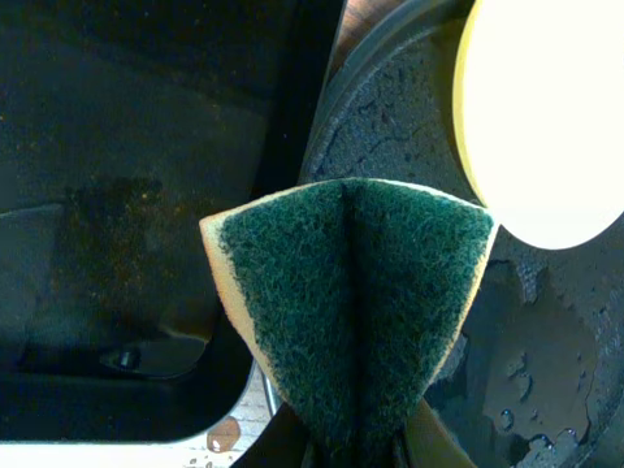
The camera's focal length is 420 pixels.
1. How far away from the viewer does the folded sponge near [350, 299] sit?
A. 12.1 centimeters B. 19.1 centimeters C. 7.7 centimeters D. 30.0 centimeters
C
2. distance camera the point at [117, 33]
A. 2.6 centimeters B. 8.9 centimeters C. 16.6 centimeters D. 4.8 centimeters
C
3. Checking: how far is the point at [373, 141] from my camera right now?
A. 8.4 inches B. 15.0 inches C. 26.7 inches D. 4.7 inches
A
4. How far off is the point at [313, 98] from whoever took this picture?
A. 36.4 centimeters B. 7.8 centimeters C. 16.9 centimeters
C
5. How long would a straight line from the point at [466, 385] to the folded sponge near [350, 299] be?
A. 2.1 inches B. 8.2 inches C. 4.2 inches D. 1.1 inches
B
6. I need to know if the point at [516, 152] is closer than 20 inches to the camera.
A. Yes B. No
A
